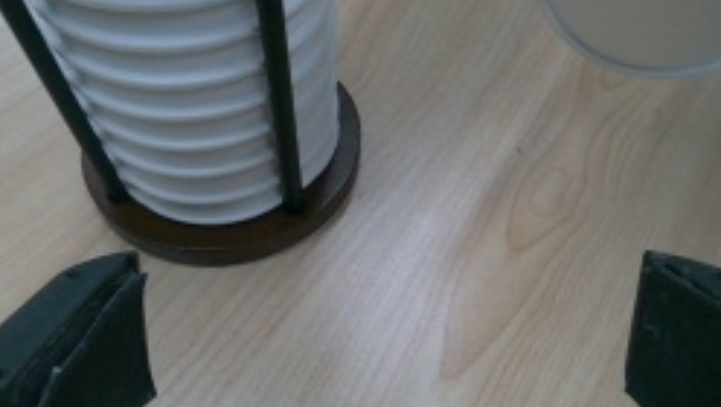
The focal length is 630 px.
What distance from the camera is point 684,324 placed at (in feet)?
0.284

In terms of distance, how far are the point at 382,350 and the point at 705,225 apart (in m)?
0.130

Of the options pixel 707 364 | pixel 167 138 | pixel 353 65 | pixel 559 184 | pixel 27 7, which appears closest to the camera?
pixel 707 364

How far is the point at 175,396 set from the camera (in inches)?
7.59

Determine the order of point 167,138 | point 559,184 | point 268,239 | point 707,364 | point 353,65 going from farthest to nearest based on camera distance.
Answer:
point 353,65 → point 559,184 → point 268,239 → point 167,138 → point 707,364

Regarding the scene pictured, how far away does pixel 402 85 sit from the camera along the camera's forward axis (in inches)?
11.01

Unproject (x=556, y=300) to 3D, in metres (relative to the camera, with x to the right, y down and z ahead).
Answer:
(0.067, 0.034, 0.218)

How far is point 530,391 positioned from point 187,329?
4.46 inches

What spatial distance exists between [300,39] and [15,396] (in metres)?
0.136

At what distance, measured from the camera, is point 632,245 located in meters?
0.233

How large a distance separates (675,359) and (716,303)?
12 millimetres

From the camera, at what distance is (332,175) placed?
0.768 feet

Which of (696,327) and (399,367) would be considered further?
(399,367)

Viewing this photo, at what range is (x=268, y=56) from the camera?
0.165m

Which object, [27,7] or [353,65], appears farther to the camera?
[353,65]

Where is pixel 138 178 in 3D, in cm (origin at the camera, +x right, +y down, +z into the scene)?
(-7.5, -0.8, 20.9)

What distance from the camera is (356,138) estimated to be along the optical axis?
0.807 ft

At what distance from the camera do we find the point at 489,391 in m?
0.198

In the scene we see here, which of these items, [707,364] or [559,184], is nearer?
[707,364]

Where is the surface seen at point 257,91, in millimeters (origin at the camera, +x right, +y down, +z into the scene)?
(-30, -31, 180)

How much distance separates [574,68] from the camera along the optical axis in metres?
0.290

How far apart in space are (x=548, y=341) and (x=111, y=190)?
0.516 ft

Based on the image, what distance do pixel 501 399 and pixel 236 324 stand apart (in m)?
0.089
